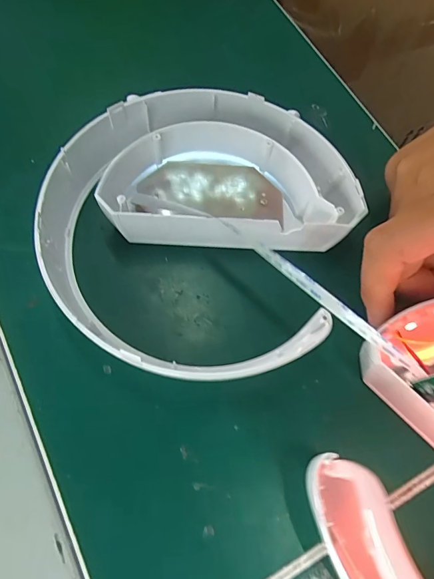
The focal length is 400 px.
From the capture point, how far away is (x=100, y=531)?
0.163 m

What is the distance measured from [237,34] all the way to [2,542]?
38.0cm

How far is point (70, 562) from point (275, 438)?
0.097 meters

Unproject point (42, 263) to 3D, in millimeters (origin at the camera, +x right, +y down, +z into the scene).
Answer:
(-77, -11, 177)

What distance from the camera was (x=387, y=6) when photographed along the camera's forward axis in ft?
1.482

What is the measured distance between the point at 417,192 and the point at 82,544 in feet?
0.667

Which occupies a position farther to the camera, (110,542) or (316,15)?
(316,15)

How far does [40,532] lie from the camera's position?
16.2 cm

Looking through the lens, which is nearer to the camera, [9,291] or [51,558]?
[51,558]

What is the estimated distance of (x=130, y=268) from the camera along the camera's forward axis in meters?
0.216

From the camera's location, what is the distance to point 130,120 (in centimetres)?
21.8

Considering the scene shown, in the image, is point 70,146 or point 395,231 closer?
point 395,231

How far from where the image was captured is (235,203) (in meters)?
0.218

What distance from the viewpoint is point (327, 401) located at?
0.191 meters

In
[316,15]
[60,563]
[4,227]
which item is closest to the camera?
[60,563]

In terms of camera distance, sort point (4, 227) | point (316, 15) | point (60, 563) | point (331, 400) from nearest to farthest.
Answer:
1. point (60, 563)
2. point (331, 400)
3. point (4, 227)
4. point (316, 15)

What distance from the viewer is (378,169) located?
20.24 inches

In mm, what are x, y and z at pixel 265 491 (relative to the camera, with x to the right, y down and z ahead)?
(21, 88, 174)

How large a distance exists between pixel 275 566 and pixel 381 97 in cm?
64.5

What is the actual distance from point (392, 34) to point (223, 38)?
27.2cm

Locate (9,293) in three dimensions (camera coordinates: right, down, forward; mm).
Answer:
(-105, 2, 203)

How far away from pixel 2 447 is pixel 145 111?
0.181m

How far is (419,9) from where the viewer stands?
470mm
